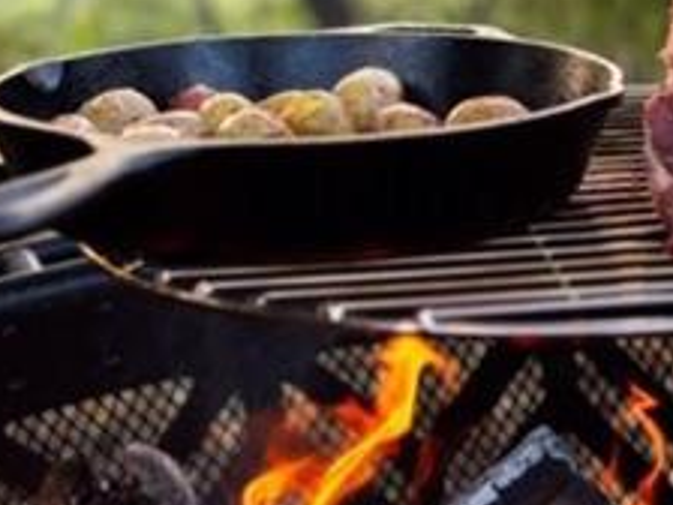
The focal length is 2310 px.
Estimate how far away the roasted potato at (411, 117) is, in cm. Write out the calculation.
Edges: (373, 122), (437, 118)
Real size ≈ 2.5 cm
Apparent size = √((437 - 373)² + (122 - 118)²) = 64 px
Distance from the camera = focal length · real size / apparent size = 2310 · 2.5 / 64 = 90.2 cm
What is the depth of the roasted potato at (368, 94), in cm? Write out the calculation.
Edges: (343, 110), (399, 78)
Real size ≈ 2.6 cm
Apparent size = √((399 - 343)² + (110 - 78)²) = 64 px
Distance from the camera = focal length · real size / apparent size = 2310 · 2.6 / 64 = 93.8 cm
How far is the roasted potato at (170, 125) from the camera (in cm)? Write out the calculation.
Edges: (126, 131), (204, 128)
Real size ≈ 3.0 cm
Apparent size = √((204 - 126)² + (131 - 128)²) = 78 px
Distance from the camera = focal length · real size / apparent size = 2310 · 3.0 / 78 = 88.8 cm
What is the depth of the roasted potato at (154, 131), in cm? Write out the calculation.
Edges: (120, 132), (186, 133)
Real size ≈ 2.5 cm
Apparent size = √((186 - 120)² + (133 - 132)²) = 66 px
Distance from the camera = focal length · real size / apparent size = 2310 · 2.5 / 66 = 87.5 cm
